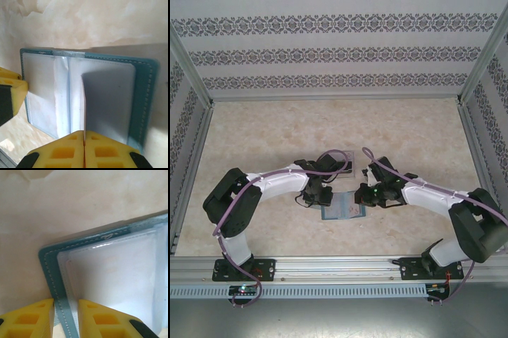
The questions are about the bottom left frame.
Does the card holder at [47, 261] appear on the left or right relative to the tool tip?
left
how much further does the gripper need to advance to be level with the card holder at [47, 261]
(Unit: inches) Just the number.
0.2
